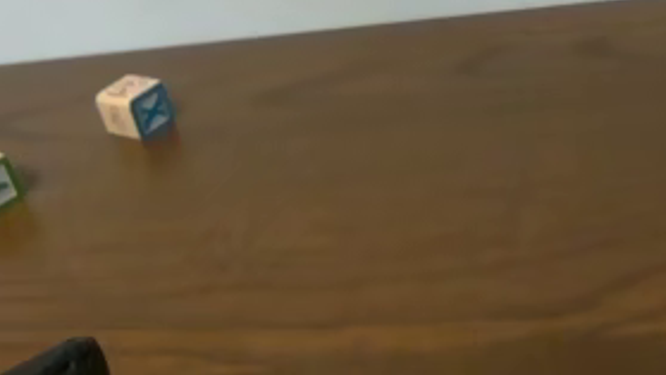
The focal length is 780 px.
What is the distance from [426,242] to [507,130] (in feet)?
0.353

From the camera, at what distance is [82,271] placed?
42.3 centimetres

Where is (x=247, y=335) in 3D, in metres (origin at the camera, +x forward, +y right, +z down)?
(0.360, -0.035, 0.064)

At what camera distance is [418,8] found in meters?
0.610

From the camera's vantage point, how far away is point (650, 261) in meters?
0.340

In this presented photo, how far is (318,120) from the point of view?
19.95 inches

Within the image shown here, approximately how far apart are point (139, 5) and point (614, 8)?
373 mm

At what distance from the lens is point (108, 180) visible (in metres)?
0.492

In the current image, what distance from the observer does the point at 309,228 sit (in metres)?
0.414

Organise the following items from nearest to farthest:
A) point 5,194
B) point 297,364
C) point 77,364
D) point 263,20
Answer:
point 77,364
point 297,364
point 5,194
point 263,20

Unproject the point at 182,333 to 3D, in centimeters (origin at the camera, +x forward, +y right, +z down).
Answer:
(37.0, -6.4, 6.4)

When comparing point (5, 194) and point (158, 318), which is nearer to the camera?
point (158, 318)

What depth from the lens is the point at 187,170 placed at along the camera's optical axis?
0.486 metres

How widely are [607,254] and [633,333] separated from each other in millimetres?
51

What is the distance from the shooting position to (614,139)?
0.424 meters

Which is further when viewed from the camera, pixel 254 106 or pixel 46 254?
pixel 254 106

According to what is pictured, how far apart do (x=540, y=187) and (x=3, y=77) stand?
44.7cm

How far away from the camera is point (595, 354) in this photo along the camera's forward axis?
305 millimetres

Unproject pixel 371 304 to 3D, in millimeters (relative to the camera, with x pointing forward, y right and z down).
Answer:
(359, 19, 53)

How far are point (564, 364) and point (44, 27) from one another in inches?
20.18

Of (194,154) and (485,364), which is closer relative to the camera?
(485,364)

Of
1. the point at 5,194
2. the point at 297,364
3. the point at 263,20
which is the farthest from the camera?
the point at 263,20

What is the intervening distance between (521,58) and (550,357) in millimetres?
271
